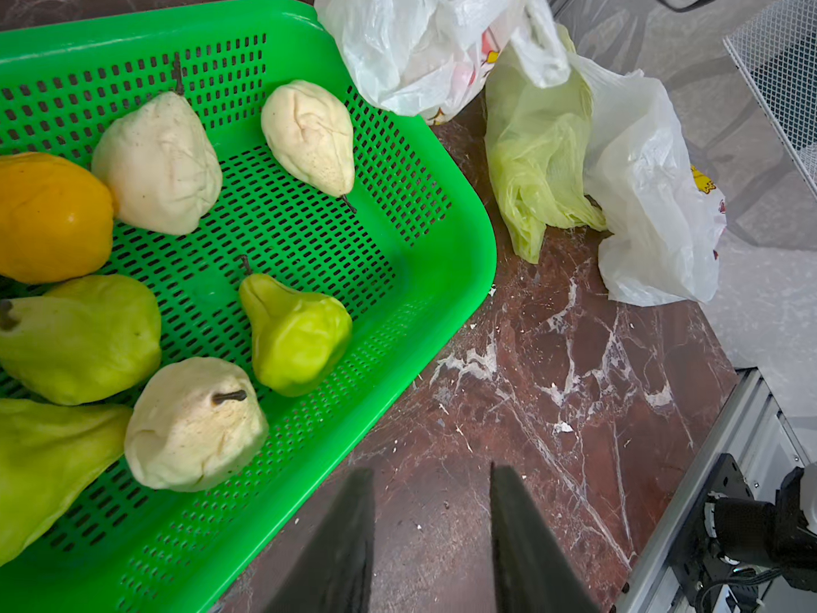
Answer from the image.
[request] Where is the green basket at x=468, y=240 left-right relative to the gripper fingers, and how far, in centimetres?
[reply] 3.0 cm right
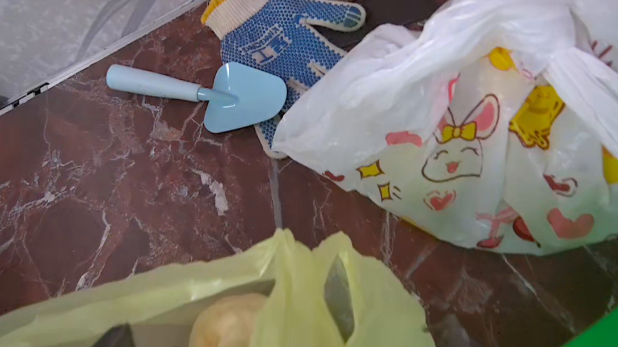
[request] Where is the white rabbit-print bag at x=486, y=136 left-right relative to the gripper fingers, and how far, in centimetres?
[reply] 13.1 cm right
